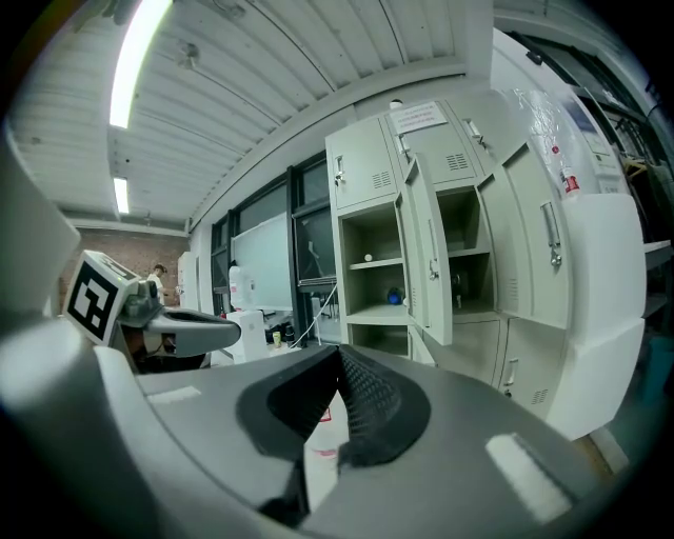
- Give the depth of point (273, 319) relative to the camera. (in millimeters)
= 2079
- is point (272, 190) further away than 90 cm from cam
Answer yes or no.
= Yes.
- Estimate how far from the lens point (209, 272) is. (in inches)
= 116.6
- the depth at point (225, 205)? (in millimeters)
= 2541
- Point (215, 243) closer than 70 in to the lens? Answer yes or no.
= No.
